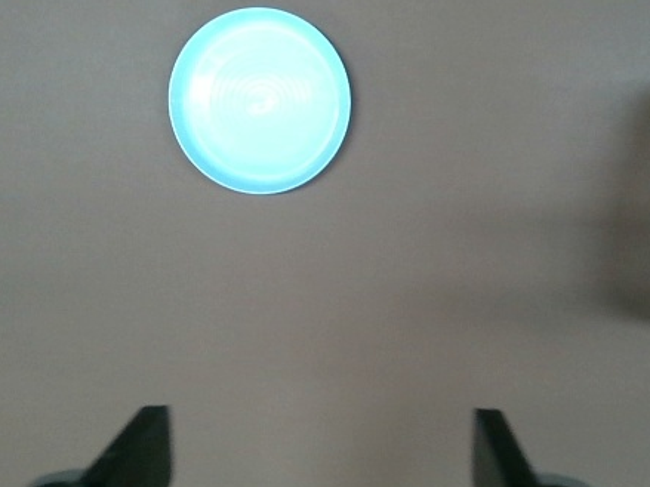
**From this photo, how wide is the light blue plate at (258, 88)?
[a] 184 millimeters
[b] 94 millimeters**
[a] 184 millimeters

